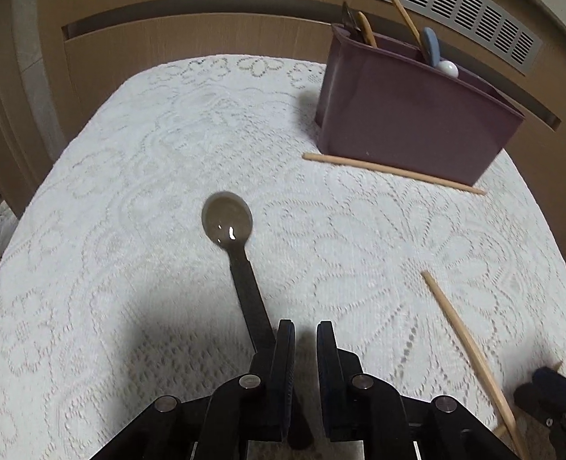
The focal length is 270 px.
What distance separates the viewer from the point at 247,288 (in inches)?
5.78

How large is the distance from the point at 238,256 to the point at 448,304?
140 mm

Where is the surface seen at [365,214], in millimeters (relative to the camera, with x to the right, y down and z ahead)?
(59, -12, 193)

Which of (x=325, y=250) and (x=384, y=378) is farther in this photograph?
(x=325, y=250)

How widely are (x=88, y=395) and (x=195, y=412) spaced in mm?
90

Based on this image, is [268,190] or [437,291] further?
[268,190]

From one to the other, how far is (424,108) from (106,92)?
1.511 feet

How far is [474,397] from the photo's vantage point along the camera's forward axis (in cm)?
11.5

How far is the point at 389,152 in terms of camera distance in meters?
0.218

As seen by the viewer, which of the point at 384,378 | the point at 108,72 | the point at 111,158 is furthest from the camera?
the point at 108,72

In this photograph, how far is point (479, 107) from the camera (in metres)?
0.166

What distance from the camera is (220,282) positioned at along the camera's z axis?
0.148m

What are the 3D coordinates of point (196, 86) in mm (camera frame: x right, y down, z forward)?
(-105, -174, 286)

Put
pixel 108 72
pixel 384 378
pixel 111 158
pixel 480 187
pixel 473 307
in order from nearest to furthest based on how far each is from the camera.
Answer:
pixel 384 378
pixel 473 307
pixel 111 158
pixel 480 187
pixel 108 72

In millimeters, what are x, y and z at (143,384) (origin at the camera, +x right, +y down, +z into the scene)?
(-72, 74, 108)

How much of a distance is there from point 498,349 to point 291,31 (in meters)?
0.408

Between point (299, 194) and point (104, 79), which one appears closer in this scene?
point (299, 194)

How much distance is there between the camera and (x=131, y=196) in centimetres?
17.8

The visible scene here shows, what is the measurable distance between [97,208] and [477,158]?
33.0 cm

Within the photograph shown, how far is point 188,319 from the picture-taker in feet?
0.435

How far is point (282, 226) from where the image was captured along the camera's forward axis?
0.580 feet

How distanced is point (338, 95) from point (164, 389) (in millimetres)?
218

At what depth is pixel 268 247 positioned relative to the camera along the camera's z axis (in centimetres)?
16.6
